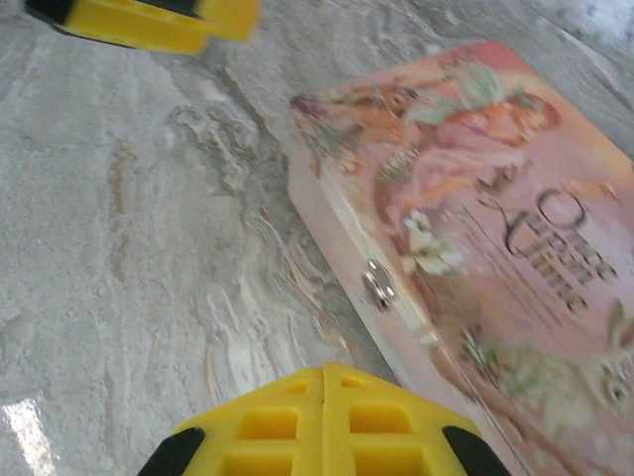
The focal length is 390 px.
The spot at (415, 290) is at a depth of 0.182 m.
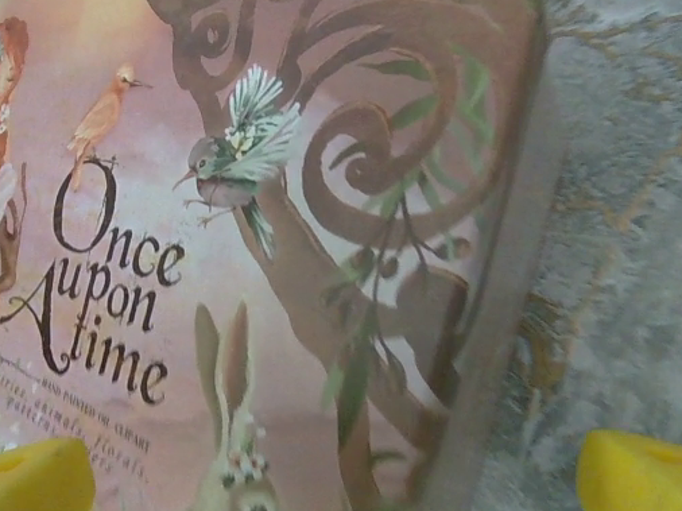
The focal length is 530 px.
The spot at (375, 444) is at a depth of 0.097 m.
